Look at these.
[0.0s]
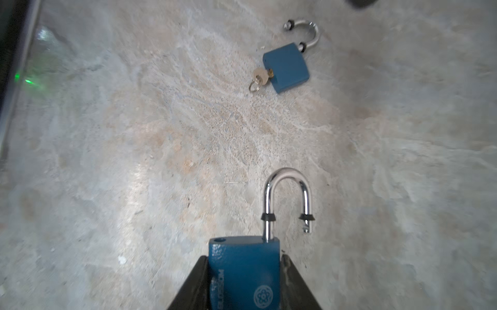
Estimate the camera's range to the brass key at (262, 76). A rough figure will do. Measured from the camera, the brass key at (262, 76) is 0.20 metres away.
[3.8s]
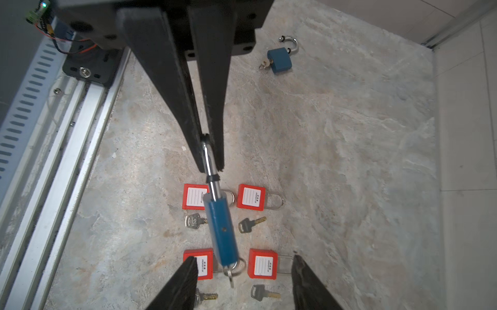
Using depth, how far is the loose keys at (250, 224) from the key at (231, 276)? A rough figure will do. The actual distance between the loose keys at (250, 224) and the key at (231, 276) is close to 0.08 metres.
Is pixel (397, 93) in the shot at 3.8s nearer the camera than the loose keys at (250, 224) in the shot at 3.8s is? no
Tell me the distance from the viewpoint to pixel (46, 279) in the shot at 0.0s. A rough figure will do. The camera sees pixel (46, 279) in the shot at 0.0s at a depth of 0.17 metres.
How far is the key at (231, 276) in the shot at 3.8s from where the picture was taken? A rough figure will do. The key at (231, 276) in the shot at 3.8s lies at roughly 0.28 metres from the camera.
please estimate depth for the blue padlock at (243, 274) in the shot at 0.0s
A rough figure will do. In camera coordinates, the blue padlock at (243, 274) in the shot at 0.0s has a depth of 0.08 metres.
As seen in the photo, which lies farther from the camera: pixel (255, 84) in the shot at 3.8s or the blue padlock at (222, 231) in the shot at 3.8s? Of pixel (255, 84) in the shot at 3.8s and the blue padlock at (222, 231) in the shot at 3.8s, the one farther from the camera is pixel (255, 84) in the shot at 3.8s.
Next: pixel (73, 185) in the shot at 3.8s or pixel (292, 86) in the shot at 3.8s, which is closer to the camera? Between pixel (73, 185) in the shot at 3.8s and pixel (292, 86) in the shot at 3.8s, the one that comes first in depth is pixel (73, 185) in the shot at 3.8s.
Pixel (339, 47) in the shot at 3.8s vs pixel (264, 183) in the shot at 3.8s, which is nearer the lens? Looking at pixel (339, 47) in the shot at 3.8s and pixel (264, 183) in the shot at 3.8s, what sits nearer the lens is pixel (264, 183) in the shot at 3.8s.
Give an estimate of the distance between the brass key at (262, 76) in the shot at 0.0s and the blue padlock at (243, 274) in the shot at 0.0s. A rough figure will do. In the real scene, the brass key at (262, 76) in the shot at 0.0s and the blue padlock at (243, 274) in the shot at 0.0s are separated by 0.19 metres, point to point.
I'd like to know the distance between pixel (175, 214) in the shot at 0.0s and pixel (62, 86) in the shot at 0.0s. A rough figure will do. As the crow flies, pixel (175, 214) in the shot at 0.0s to pixel (62, 86) in the shot at 0.0s is 0.18 metres.
